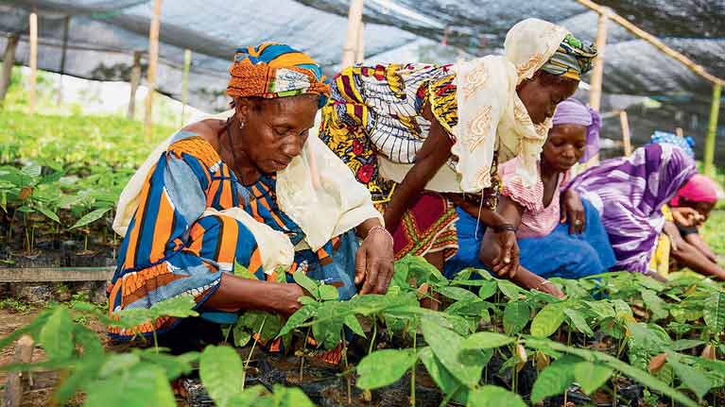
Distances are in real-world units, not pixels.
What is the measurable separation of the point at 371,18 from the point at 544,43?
4.33 m

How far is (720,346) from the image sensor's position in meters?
2.14

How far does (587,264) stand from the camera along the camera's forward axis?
335 centimetres

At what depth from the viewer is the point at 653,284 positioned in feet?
8.89

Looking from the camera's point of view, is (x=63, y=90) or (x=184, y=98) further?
(x=63, y=90)

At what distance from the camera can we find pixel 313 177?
7.97 feet

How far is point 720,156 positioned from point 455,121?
9.66 metres

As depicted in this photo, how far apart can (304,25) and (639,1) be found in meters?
3.11

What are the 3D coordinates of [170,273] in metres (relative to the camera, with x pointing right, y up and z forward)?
(-0.53, -0.19, 1.90)

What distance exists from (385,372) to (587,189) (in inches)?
136

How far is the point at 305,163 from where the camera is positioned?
2.40 meters

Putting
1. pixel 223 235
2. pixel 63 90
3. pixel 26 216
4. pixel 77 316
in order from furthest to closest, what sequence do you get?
pixel 63 90 > pixel 26 216 > pixel 77 316 > pixel 223 235

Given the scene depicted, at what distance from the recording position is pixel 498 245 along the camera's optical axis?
296cm

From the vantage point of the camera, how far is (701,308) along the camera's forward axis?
8.52 feet

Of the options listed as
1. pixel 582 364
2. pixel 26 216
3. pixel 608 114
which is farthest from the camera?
pixel 608 114

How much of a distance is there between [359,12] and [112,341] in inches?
128

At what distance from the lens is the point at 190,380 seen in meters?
1.83

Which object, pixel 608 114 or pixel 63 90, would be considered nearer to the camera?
pixel 608 114

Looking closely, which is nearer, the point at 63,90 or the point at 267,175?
the point at 267,175

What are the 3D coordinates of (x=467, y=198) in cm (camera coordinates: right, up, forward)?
(46, 2, 304)

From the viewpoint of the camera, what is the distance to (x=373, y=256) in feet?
7.31

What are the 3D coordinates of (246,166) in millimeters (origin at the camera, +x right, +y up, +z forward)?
(-384, 122, 2291)

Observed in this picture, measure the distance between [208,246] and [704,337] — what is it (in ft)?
5.51
